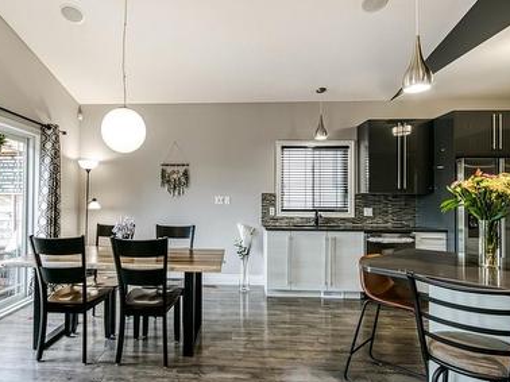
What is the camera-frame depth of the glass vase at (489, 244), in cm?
196.0
